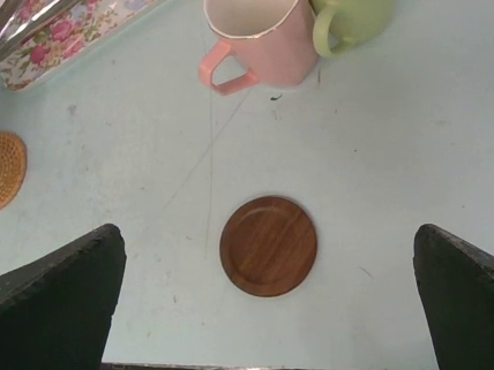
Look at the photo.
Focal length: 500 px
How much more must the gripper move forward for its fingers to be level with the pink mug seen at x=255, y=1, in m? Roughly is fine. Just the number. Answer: 0.31
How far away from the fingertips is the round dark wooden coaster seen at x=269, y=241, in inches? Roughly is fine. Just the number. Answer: 12
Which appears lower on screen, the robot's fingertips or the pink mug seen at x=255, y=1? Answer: the robot's fingertips
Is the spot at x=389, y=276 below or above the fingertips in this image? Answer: below
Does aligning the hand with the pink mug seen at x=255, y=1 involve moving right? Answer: no
